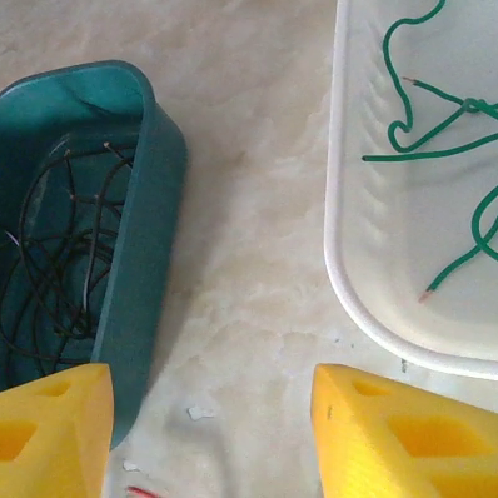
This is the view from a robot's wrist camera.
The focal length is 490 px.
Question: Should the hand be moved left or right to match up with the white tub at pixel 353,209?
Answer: right

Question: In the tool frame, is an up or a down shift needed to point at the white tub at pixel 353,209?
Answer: down

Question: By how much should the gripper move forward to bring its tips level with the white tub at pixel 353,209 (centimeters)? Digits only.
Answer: 12.5

